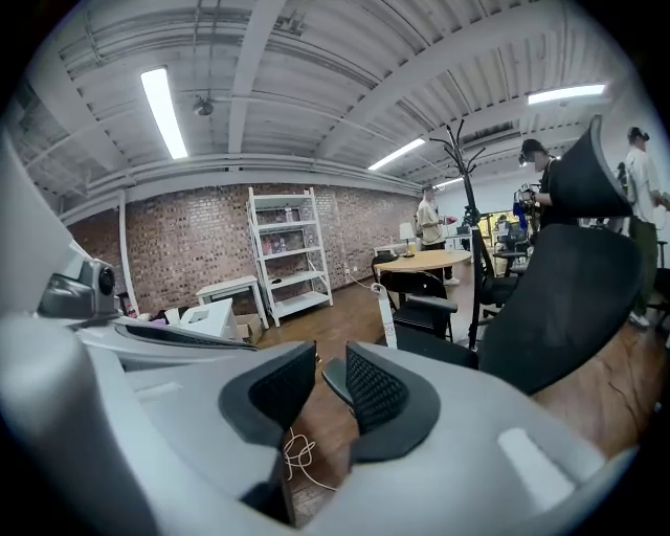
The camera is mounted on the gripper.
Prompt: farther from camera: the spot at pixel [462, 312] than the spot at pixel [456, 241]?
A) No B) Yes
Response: A) No

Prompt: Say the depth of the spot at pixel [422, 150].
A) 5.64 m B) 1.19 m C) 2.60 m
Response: C) 2.60 m

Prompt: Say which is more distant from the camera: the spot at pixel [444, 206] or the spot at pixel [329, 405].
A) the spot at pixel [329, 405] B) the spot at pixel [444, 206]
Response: B) the spot at pixel [444, 206]

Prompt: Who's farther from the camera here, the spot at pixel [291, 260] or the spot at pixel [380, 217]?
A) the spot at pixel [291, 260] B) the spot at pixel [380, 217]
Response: B) the spot at pixel [380, 217]

